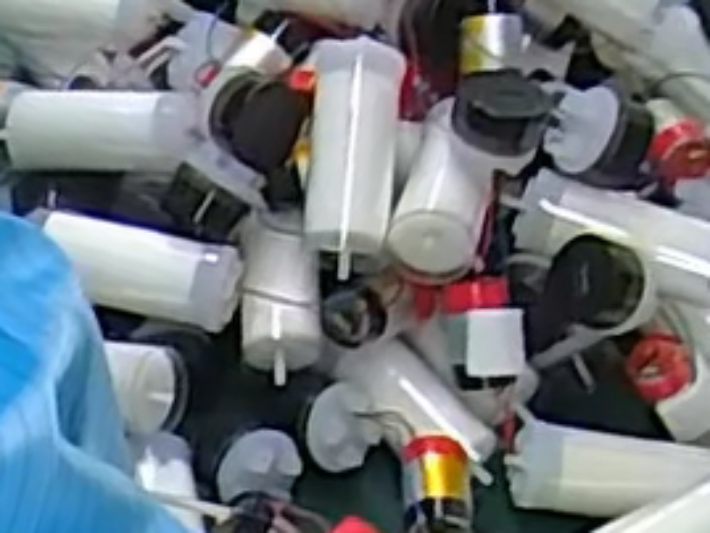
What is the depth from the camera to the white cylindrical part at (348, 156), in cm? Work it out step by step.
Edge pixels: (354, 37), (345, 277)
True size across the line of sight ≈ 5.7 cm
Apparent size = √((354 − 345)² + (277 − 37)²) = 240 px
Focal length ≈ 1530 px
Distance from the camera = focal length × true size / apparent size = 1530 × 5.7 / 240 = 36.3 cm
